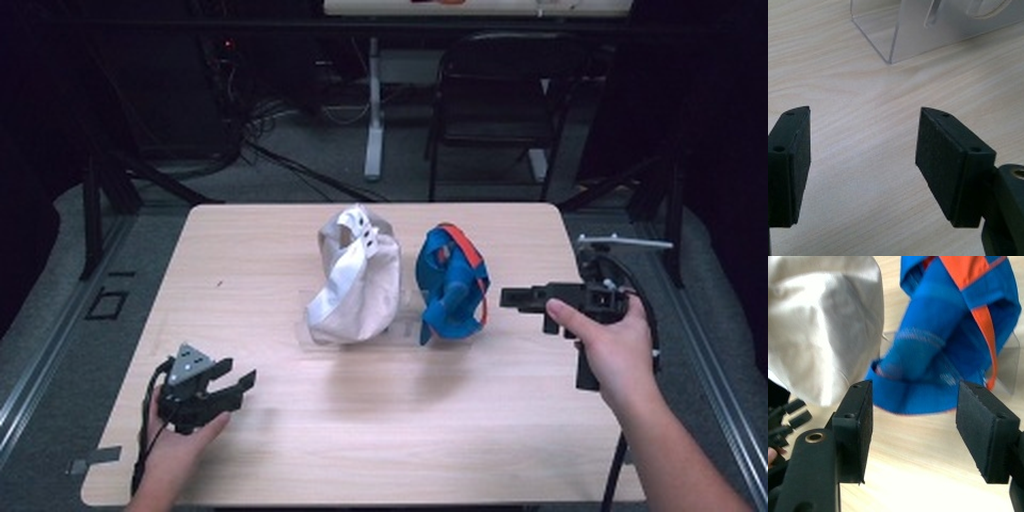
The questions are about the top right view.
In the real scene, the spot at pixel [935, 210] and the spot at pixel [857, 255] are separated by 0.05 m, point to point.
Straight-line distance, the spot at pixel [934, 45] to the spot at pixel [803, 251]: 0.17 m.
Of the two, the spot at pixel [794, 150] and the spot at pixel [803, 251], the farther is the spot at pixel [803, 251].
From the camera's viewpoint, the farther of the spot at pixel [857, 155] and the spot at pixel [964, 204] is the spot at pixel [857, 155].
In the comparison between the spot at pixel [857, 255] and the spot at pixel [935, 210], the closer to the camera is the spot at pixel [857, 255].
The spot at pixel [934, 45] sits 0.22 m from the camera.
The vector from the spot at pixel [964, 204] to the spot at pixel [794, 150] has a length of 0.05 m.
